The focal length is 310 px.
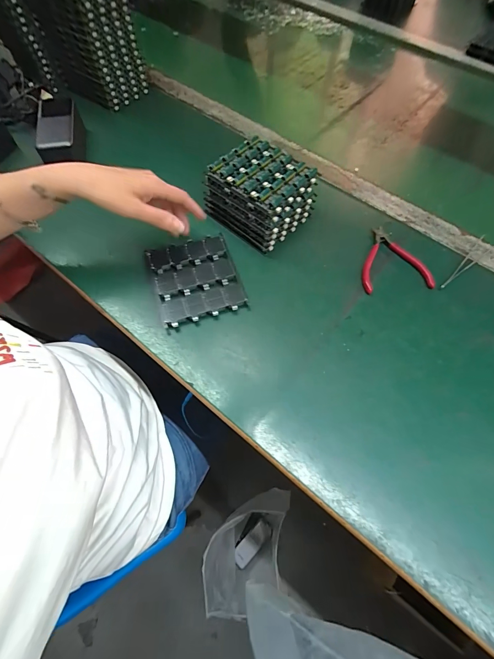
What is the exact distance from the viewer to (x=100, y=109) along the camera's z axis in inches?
23.49

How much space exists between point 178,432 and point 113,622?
2.432 ft

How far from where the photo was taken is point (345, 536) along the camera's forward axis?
2.973ft

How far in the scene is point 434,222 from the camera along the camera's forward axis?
471 millimetres

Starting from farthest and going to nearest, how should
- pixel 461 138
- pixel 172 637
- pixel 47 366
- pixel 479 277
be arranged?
pixel 172 637
pixel 461 138
pixel 479 277
pixel 47 366

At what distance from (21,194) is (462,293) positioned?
54.6 centimetres

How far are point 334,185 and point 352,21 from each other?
2.218 feet

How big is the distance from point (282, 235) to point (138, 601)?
104.5 centimetres

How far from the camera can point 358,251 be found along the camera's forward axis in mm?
437

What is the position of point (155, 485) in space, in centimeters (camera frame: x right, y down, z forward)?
(-13.3, 22.6, 44.5)

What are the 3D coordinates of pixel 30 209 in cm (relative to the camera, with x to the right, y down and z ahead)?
(-24.5, -13.6, 34.7)

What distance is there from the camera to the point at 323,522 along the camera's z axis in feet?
3.086

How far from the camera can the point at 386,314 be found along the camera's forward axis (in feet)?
1.291

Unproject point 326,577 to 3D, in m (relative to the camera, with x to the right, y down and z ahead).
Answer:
(0.227, 0.709, 0.881)

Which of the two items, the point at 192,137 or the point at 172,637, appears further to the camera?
the point at 172,637

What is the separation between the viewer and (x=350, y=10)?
804 millimetres

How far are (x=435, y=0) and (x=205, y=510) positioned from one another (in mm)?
1789

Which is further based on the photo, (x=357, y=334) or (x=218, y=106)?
(x=218, y=106)

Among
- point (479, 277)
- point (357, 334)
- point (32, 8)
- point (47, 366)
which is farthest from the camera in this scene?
point (32, 8)

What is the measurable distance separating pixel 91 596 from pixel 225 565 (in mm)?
408

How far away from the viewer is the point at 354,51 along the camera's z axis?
0.774 m

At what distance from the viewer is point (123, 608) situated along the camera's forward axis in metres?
0.839

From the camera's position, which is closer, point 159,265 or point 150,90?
point 159,265
